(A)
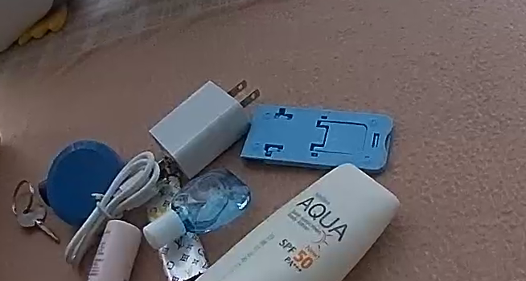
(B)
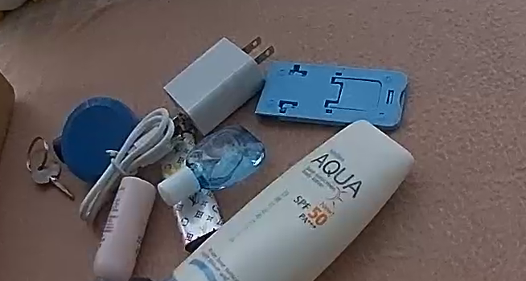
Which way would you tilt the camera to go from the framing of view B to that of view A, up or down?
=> Up.
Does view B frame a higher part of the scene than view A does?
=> No.
